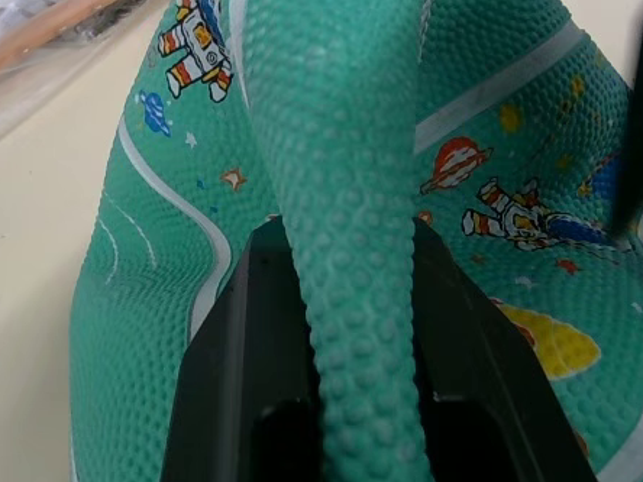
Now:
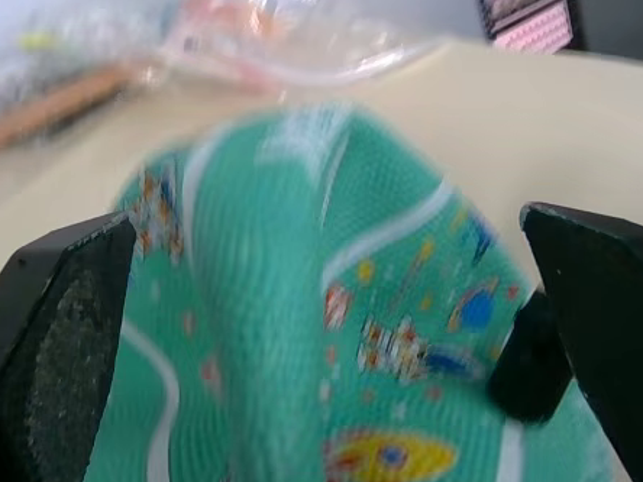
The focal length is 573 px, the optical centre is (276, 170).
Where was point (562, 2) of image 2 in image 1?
out of view
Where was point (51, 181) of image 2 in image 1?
[98, 74]
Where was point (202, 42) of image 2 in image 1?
out of view
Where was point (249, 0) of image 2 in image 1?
out of view
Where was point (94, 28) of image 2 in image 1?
out of view
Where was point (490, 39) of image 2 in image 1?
out of view
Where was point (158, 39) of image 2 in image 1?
out of view
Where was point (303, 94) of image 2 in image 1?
out of view
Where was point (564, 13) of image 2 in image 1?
out of view
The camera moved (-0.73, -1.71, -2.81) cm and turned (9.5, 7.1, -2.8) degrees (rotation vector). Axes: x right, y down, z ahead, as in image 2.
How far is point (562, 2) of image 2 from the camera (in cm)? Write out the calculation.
In image 1: out of view, so can't triangulate
Depth ≈ 95.8 cm
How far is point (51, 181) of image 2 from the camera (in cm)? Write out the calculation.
In image 1: (98, 74)
Lens distortion: small
With the camera's turn undone = (98, 74) rotated by (-9.5, -7.1, 2.8) degrees = (23, 157)
Shift in x = 23 - 51 = -28 px
Pixels from centre = 23 - 276 = -253 px
Depth = (focal length * move right - pixels from centre * move ahead) / shift = (573 * (-0.73) - (-253) * (-2.81)) / (-28) = (-418.29 - 710.93) / (-28) = -1129.22 / (-28) = 40.3 cm
